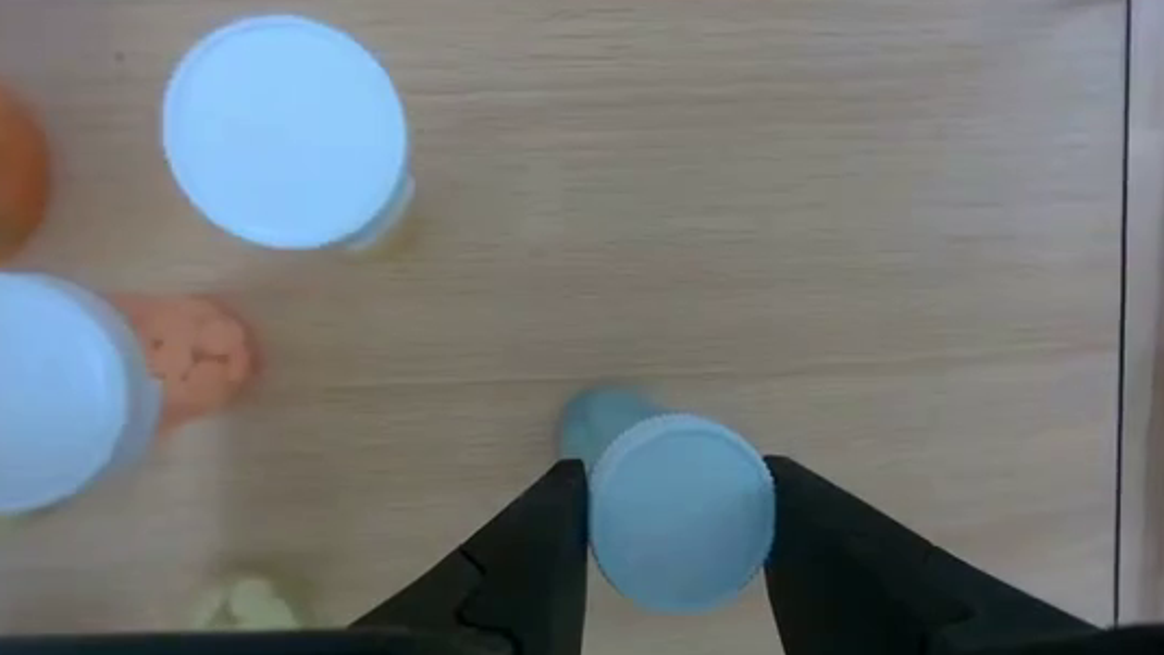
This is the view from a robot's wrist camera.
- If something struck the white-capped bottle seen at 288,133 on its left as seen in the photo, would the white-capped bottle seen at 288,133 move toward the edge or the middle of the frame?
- the middle
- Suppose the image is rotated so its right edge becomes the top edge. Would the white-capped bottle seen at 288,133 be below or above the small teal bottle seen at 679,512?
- below
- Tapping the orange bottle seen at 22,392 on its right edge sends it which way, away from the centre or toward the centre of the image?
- away from the centre
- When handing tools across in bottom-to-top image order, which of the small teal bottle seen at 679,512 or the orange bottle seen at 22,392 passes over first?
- the small teal bottle
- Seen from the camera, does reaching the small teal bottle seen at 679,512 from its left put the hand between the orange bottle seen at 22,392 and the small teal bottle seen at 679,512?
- yes
